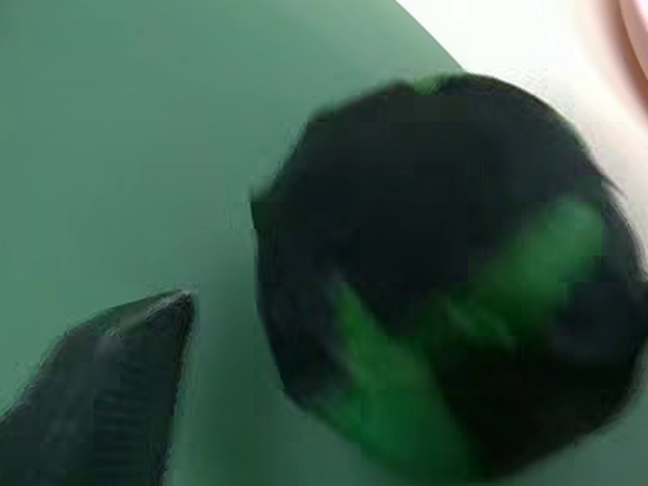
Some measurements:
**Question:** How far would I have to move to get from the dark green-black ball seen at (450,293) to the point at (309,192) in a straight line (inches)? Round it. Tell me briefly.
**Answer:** 1 inch

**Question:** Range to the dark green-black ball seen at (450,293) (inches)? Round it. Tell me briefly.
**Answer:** About 3 inches.

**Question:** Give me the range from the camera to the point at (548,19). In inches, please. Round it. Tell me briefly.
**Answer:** 8 inches or so.

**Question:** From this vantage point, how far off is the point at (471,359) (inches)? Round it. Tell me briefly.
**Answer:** Maybe 3 inches.

